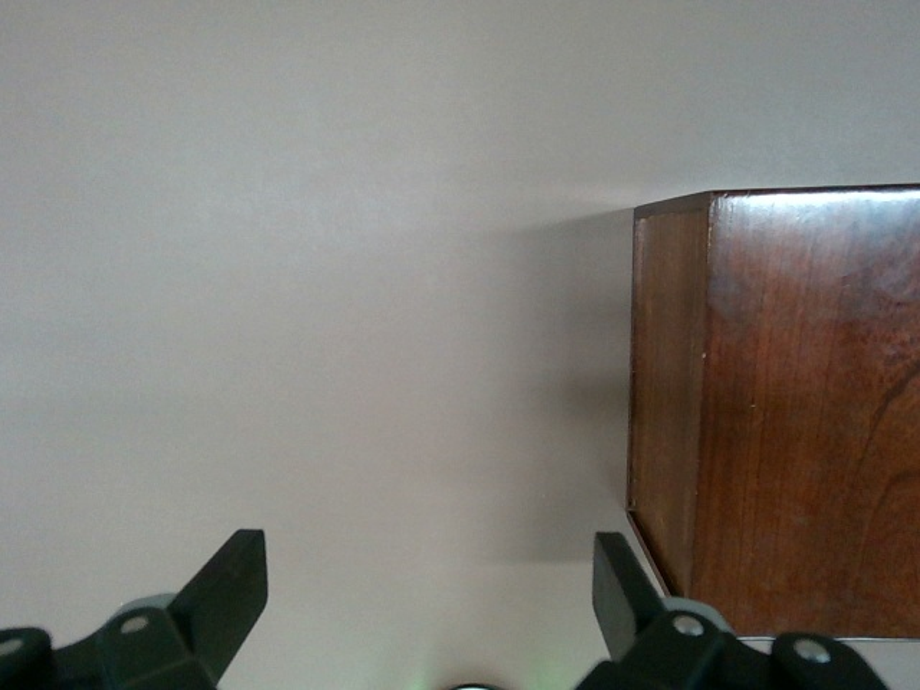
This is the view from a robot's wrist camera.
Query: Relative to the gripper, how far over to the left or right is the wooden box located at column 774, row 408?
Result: 233 mm to the right to line up with the wooden box located at column 774, row 408.
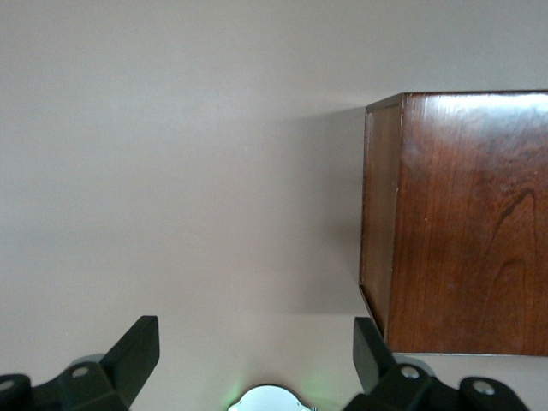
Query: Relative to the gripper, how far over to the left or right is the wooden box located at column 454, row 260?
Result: 237 mm to the right to line up with the wooden box located at column 454, row 260.
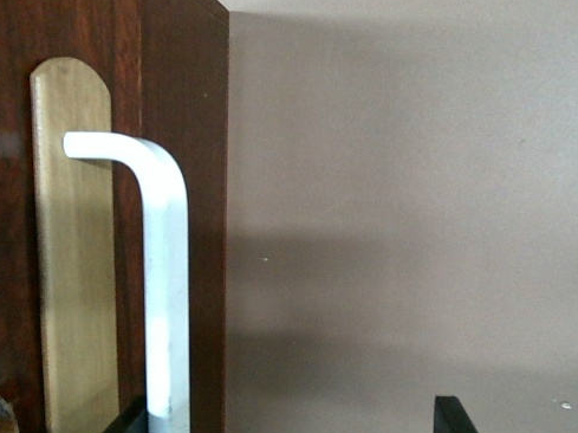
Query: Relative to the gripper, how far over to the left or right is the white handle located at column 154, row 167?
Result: 38 mm to the left to line up with the white handle located at column 154, row 167.
